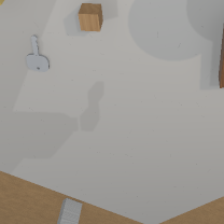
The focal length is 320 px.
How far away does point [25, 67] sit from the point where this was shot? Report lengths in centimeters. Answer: Depth: 42.7 centimeters.
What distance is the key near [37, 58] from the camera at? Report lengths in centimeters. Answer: Depth: 40.8 centimeters.
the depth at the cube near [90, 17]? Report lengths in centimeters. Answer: 32.9 centimeters or so.
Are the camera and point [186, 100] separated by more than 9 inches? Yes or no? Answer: Yes.
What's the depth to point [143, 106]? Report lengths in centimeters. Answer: It's 45.1 centimeters away.
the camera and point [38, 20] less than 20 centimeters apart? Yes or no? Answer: No.
